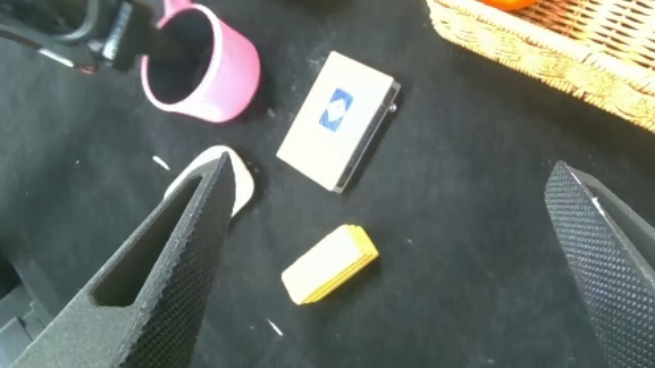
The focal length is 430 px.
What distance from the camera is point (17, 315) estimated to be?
57.6 centimetres

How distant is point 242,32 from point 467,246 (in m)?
0.294

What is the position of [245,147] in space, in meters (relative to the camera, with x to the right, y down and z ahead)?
(-0.074, -0.033, 0.403)

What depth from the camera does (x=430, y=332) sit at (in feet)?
0.964

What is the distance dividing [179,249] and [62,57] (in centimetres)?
28.5

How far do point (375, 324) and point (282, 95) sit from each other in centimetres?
21.2

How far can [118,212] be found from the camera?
1.540ft

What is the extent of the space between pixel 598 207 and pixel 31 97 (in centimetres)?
67.5

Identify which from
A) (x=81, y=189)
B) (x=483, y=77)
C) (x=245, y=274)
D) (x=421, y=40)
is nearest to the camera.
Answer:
(x=483, y=77)

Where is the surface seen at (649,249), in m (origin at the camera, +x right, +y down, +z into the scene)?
(0.064, 0.013, 0.080)

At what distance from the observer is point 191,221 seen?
0.333ft

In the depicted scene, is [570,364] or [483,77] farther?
[483,77]

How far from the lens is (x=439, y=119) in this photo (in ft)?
1.043

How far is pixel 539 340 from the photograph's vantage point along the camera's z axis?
0.259 metres

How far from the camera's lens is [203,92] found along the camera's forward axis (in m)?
0.351

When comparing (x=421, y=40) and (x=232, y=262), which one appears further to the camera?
(x=232, y=262)

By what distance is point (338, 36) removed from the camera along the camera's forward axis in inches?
14.71

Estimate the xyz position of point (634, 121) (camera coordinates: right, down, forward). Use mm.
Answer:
(189, -39, 251)

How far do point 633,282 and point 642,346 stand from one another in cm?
1.1

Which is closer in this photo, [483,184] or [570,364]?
[570,364]

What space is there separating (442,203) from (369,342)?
0.116 meters

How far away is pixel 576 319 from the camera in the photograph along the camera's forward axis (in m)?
0.251

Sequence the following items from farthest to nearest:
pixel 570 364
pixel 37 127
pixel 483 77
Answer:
pixel 37 127
pixel 483 77
pixel 570 364
